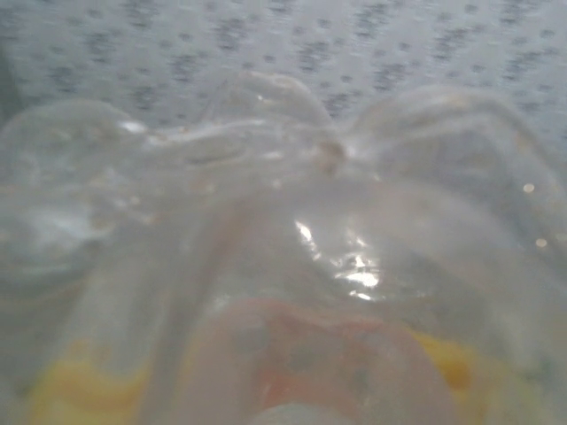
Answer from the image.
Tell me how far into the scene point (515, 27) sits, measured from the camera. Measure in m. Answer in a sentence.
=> Measured from the camera, point (515, 27) is 0.452 meters away.
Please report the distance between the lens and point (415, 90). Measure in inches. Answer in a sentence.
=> The distance from the camera to point (415, 90) is 20.6 inches.
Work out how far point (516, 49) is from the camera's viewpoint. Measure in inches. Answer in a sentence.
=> Point (516, 49) appears at a camera distance of 18.7 inches.
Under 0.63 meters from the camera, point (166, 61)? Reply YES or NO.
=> YES
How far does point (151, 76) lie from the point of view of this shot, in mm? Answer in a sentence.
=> Point (151, 76) appears at a camera distance of 510 millimeters.
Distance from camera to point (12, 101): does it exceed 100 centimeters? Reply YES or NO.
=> NO
